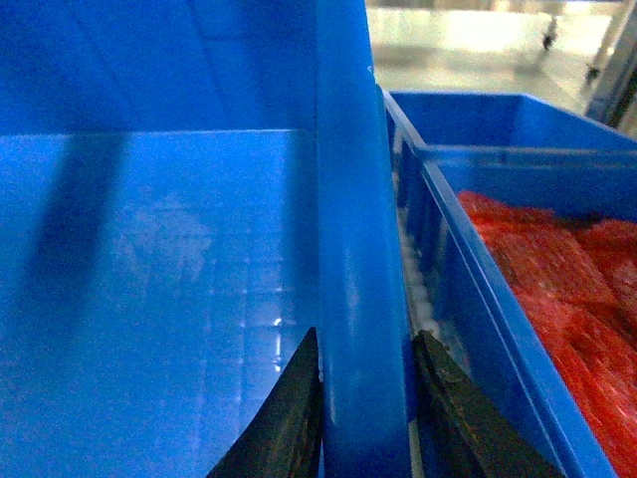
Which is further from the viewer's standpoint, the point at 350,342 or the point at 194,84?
the point at 194,84

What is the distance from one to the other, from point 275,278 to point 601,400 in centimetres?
26.9

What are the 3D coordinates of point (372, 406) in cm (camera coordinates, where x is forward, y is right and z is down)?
(7.6, 0.9, 3.0)

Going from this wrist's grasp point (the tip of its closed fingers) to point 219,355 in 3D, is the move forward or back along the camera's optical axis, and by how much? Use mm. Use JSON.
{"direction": "forward", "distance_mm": 128}

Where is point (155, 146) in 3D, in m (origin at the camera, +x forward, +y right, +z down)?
(0.293, -0.124, -0.073)

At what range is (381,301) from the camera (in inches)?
3.31

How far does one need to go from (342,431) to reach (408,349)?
0.069 ft

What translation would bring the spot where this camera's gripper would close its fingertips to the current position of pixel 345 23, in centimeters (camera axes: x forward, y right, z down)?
(2.6, -0.2, -9.4)

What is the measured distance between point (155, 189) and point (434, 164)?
0.316 meters

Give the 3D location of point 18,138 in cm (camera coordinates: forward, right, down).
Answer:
(29.7, -22.8, -8.0)

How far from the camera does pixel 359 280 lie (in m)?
0.086

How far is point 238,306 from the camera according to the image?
0.244m

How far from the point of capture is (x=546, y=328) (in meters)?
0.376

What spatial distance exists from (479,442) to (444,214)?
33.6 centimetres

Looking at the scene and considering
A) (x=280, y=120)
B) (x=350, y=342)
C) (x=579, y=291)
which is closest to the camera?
(x=350, y=342)

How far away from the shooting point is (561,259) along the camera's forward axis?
18.51 inches

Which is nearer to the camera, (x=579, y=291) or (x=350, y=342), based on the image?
(x=350, y=342)

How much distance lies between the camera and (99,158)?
0.960ft

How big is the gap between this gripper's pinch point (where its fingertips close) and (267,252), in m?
0.166

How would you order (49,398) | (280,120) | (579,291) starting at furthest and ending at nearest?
(579,291) → (280,120) → (49,398)

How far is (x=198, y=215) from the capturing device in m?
0.272

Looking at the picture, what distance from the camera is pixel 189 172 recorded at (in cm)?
28.5

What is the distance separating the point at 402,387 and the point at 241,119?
252mm

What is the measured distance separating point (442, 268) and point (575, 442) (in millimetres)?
232

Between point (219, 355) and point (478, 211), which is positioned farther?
point (478, 211)

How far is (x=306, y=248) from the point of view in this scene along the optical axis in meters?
0.272

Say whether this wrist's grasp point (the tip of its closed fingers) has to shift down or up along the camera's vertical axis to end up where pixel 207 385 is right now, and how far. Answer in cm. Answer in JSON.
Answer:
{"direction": "down", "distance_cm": 5.4}
